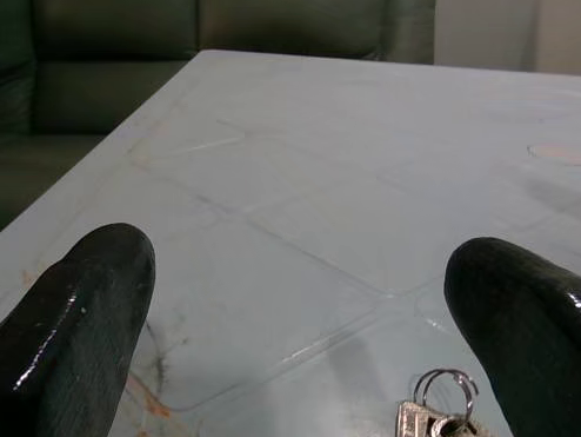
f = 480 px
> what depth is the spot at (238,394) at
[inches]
6.8 inches
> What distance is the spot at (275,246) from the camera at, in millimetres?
261 millimetres
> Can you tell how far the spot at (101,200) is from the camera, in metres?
0.299 metres
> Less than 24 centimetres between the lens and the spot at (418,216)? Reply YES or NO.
NO
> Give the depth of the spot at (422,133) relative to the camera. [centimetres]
44.6 centimetres
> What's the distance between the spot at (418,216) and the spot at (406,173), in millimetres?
69 millimetres
